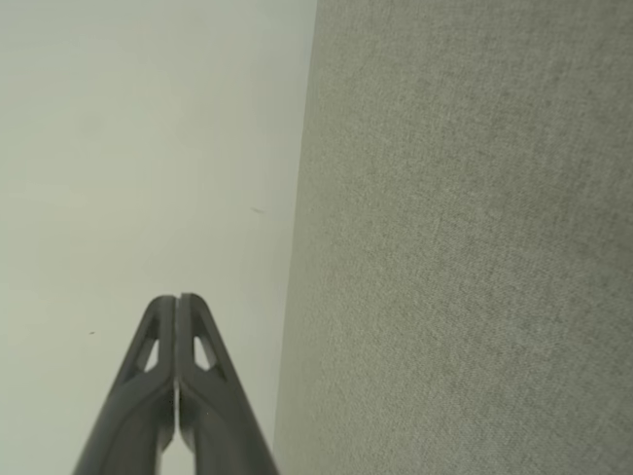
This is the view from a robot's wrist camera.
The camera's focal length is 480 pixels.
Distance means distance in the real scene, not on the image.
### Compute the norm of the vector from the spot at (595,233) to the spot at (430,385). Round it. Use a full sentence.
The straight-line distance between the spot at (595,233) and the spot at (430,385) is 11 cm.

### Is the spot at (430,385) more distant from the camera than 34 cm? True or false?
False

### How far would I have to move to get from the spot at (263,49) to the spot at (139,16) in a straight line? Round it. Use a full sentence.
A straight line from the spot at (263,49) to the spot at (139,16) would be 15 cm long.

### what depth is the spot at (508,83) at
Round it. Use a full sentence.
From the lens, the spot at (508,83) is about 20 cm away.

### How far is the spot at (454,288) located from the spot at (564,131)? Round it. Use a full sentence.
A string stretched from the spot at (454,288) to the spot at (564,131) would measure 8 cm.

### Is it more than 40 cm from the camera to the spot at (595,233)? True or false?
False

